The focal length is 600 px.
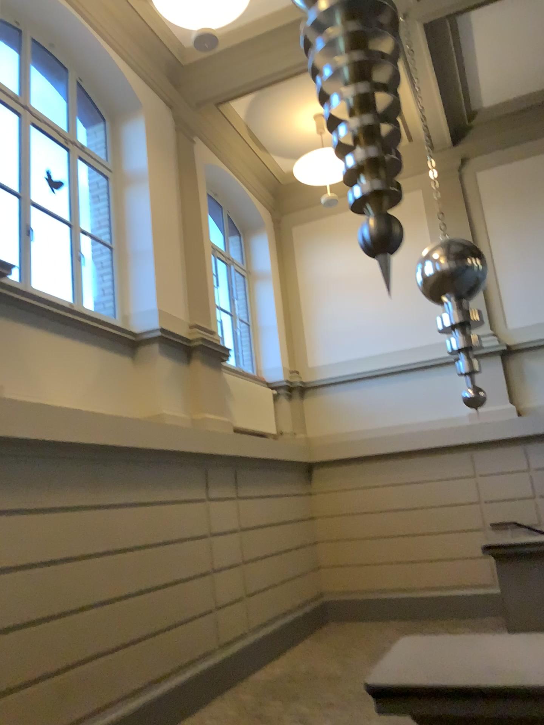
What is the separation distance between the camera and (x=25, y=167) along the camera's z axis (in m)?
4.62

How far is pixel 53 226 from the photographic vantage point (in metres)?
4.93

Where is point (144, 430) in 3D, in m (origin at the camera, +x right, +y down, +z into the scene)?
(-0.94, 0.57, 4.52)

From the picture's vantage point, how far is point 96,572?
12.7 ft

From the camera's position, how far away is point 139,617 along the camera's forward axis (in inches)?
164

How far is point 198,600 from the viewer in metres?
4.87

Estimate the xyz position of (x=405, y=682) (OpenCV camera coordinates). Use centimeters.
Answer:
(33, 81, 150)

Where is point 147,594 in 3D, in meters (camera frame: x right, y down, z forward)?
(-0.88, 1.71, 4.31)

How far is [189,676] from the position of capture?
4.59 metres

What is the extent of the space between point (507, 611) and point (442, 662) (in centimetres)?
358

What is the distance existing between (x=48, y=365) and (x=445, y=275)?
3.20 metres

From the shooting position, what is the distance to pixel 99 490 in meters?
4.04

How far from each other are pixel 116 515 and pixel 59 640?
88 centimetres

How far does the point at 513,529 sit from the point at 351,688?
1.70m

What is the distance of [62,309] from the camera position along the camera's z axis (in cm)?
461

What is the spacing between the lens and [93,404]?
4.85 m
